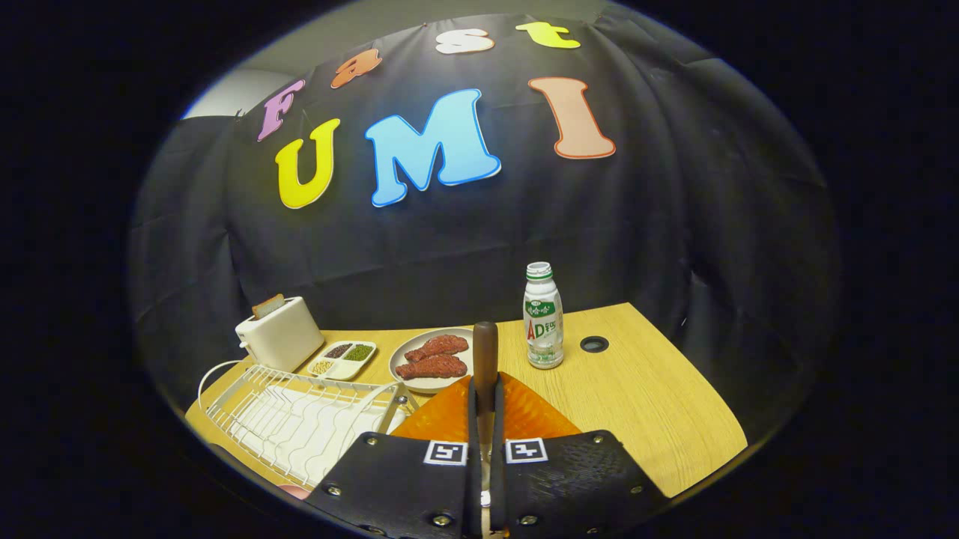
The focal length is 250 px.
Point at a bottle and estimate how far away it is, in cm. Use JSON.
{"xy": [544, 318], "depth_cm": 34.7}
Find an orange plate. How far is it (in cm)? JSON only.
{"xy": [524, 412], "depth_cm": 9.6}
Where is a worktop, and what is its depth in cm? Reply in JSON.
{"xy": [658, 404], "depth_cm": 22.8}
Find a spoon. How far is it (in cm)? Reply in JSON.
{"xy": [485, 358], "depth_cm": 11.7}
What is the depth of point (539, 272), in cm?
34.0
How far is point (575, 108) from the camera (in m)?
0.426
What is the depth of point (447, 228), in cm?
55.6
